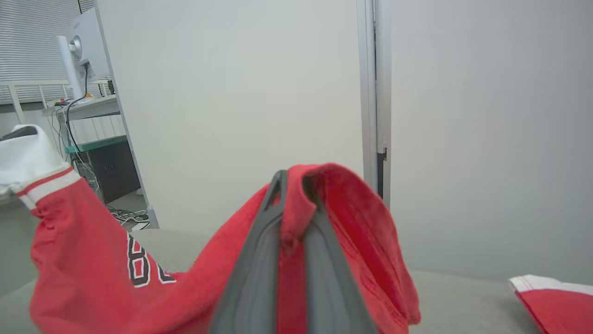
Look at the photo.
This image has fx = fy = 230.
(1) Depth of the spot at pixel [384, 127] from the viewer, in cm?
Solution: 56.7 centimeters
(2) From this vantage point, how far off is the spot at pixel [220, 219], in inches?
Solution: 35.1 inches
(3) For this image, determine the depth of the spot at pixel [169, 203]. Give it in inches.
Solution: 40.0 inches
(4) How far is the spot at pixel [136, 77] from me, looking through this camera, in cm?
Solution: 88.3 centimeters
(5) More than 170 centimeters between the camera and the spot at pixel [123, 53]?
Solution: no
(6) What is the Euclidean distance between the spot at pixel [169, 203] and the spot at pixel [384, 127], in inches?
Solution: 37.4 inches
